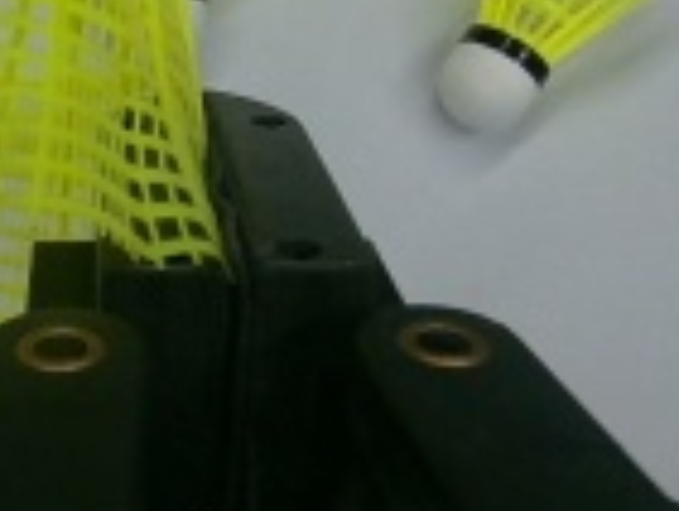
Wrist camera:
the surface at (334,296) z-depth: 8.9 cm
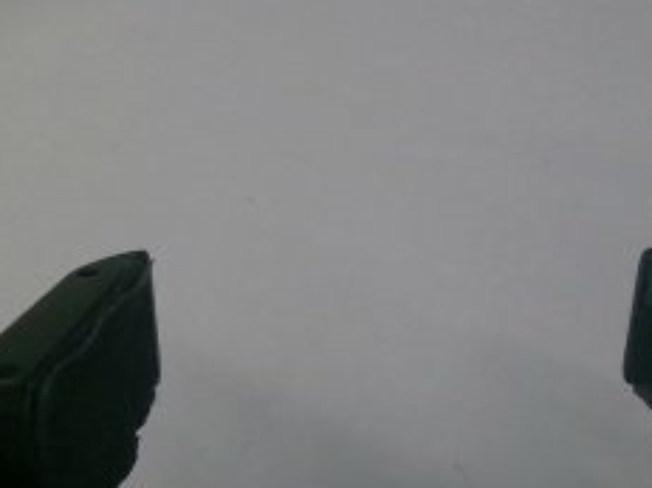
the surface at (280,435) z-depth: 13.7 cm
